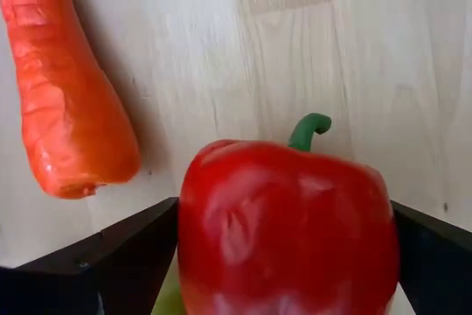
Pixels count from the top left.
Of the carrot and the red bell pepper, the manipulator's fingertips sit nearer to the red bell pepper.
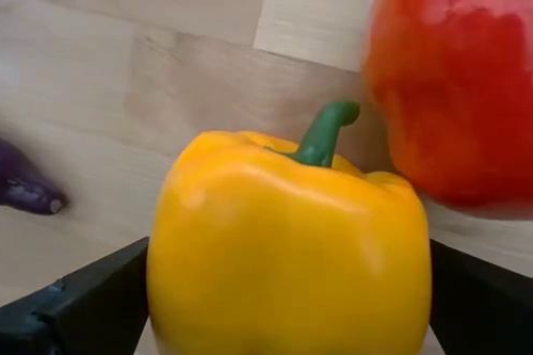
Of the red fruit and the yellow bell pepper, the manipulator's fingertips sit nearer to the yellow bell pepper.
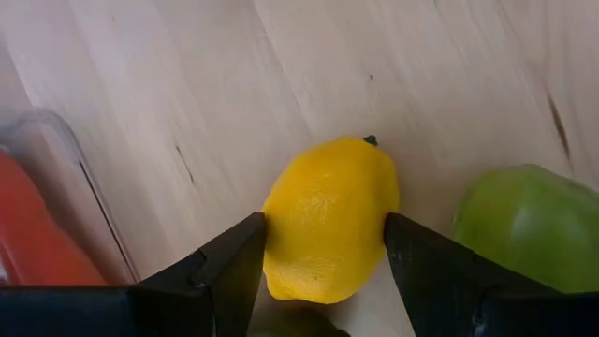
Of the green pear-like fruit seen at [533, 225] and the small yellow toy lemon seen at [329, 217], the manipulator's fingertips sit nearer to the small yellow toy lemon.
